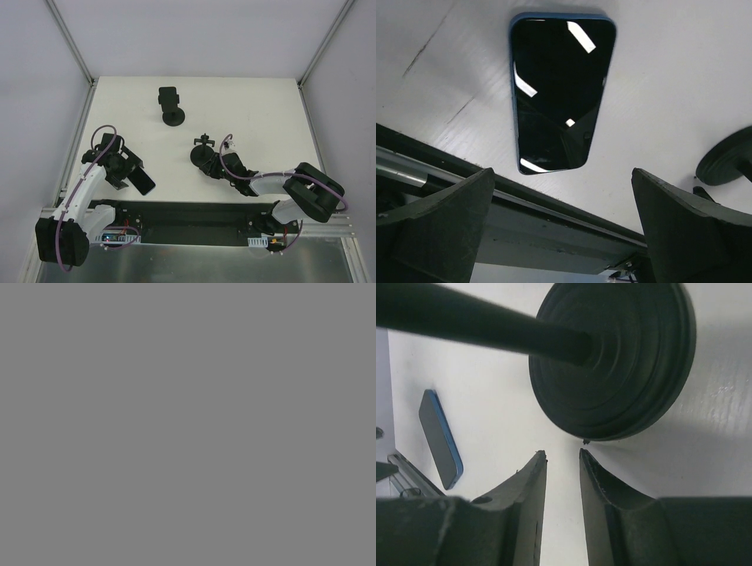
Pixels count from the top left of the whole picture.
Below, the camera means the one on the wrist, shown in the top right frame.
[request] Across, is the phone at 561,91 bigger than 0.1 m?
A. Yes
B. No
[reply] B. No
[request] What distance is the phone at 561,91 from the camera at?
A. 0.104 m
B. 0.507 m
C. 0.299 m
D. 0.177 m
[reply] D. 0.177 m
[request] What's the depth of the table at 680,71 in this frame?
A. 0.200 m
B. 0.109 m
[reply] A. 0.200 m
